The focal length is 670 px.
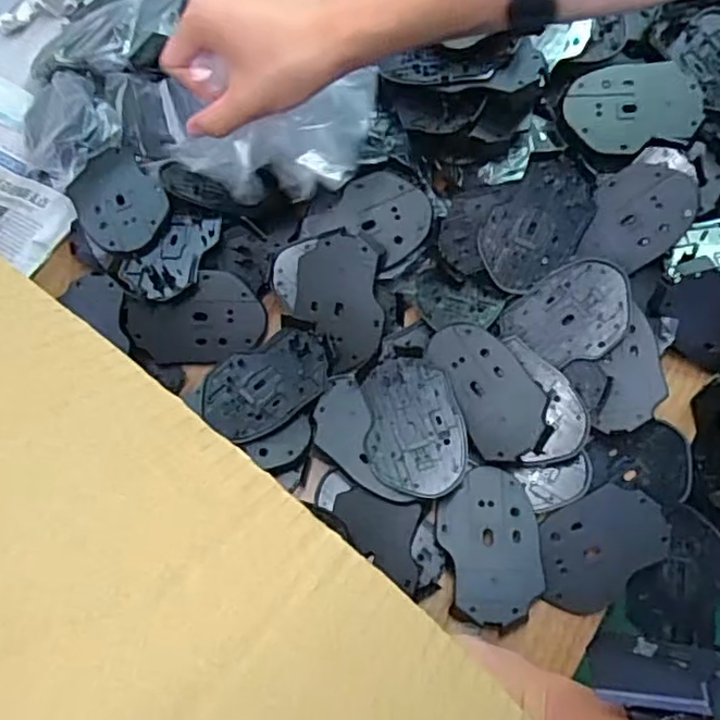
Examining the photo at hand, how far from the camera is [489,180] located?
1.878ft

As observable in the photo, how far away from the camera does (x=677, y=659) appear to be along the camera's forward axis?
0.36 metres

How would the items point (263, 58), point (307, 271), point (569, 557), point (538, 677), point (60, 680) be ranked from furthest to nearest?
1. point (307, 271)
2. point (569, 557)
3. point (538, 677)
4. point (263, 58)
5. point (60, 680)

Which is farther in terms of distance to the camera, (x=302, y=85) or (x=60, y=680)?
(x=302, y=85)

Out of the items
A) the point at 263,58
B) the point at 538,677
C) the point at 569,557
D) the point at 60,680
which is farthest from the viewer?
the point at 569,557

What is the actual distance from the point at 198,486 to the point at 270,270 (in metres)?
0.33

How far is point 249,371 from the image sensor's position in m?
0.54

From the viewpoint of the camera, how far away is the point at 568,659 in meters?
0.48

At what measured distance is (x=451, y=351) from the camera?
523 mm

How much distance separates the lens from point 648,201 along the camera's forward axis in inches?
21.27

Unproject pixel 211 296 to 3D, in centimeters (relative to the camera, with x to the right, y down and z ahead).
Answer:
(-12.3, -5.3, 55.3)

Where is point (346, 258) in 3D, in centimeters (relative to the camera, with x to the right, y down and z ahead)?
(-1.1, -8.2, 53.5)

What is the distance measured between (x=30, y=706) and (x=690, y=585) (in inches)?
19.81

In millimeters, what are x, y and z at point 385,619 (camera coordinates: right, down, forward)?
(9, 96, 247)

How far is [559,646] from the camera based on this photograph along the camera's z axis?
1.604 ft

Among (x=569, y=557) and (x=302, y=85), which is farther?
(x=569, y=557)

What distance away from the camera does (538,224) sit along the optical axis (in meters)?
0.55

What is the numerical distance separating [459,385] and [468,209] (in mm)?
155

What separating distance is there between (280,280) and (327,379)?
0.10 meters

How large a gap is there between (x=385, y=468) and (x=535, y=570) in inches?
5.27

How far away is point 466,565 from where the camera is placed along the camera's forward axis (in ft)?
1.61

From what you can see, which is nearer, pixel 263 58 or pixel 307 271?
pixel 263 58

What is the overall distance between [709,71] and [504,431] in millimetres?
393
